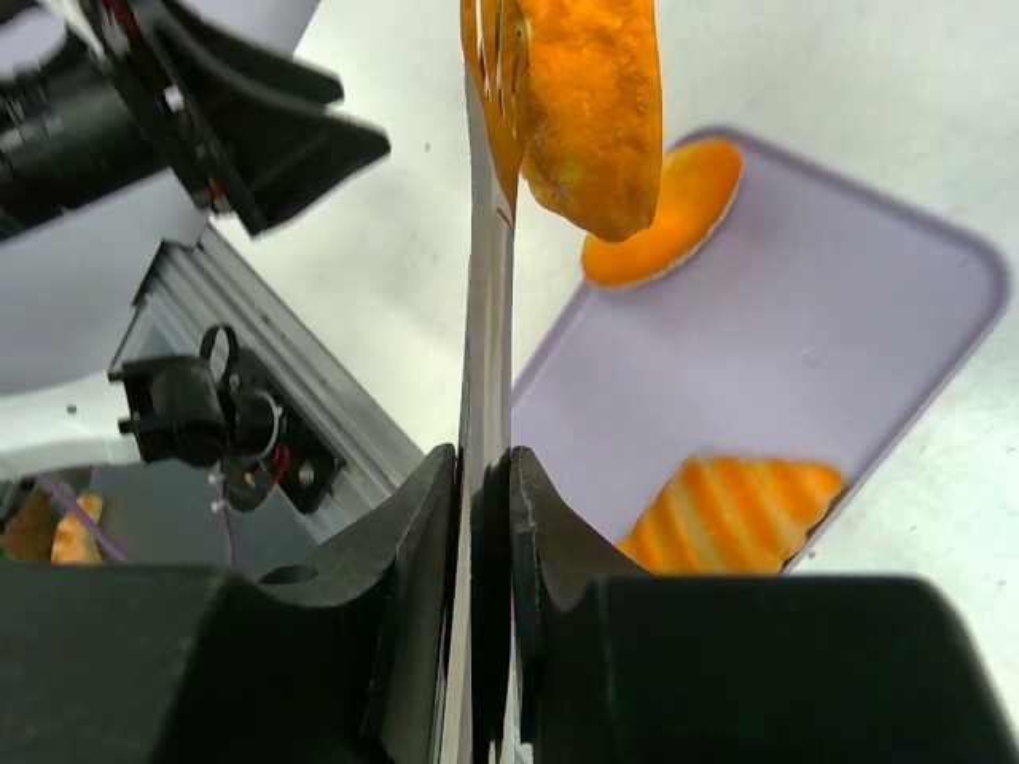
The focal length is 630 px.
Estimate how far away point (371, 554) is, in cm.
8.3
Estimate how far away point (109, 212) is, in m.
0.695
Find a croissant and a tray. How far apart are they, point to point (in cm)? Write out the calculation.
Croissant: pixel (730, 516), depth ≈ 34.4 cm
Tray: pixel (830, 309), depth ≈ 37.2 cm
Gap in the image plane ≈ 13.8 cm
Depth gap = 37.2 − 34.4 = 2.8 cm
Total distance = √(gap in the image plane² + depth gap²) = √(13.8² + 2.8²) = 14.1 cm
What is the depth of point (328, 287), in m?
0.607
